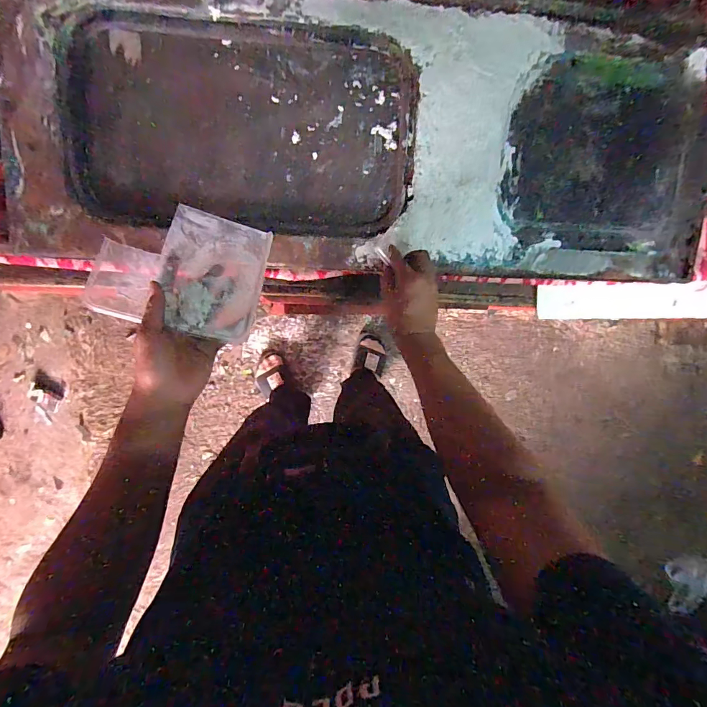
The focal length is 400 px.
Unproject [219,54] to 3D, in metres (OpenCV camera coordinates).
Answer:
(-0.178, -0.395, 0.505)

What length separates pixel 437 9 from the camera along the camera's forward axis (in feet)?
1.710

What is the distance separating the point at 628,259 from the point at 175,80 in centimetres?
70.4

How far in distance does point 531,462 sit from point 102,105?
1481mm

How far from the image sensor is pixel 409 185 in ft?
1.843

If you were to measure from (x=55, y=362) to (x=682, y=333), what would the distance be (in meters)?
2.089

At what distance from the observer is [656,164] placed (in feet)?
1.994

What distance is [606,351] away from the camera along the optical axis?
1.440m

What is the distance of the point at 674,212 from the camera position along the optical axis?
2.036ft

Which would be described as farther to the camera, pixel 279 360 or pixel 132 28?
pixel 279 360

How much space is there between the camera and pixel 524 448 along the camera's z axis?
4.502 ft

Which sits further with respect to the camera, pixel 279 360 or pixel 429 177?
pixel 279 360

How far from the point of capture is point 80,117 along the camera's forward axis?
19.35 inches

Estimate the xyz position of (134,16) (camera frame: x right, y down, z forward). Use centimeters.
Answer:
(-27.6, -42.5, 47.3)

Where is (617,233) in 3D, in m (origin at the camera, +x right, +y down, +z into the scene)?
(0.401, -0.185, 0.622)

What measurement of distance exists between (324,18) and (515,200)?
0.359 meters

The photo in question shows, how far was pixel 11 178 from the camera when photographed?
1.584 feet

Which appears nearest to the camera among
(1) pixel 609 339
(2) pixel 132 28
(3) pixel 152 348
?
(3) pixel 152 348

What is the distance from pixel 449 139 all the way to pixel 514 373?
102.5cm

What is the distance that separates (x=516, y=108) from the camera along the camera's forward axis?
1.862ft

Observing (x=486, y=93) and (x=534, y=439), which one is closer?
(x=486, y=93)

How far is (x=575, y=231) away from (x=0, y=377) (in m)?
1.606

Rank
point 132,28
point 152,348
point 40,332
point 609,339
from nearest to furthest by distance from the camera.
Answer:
point 152,348 → point 132,28 → point 40,332 → point 609,339
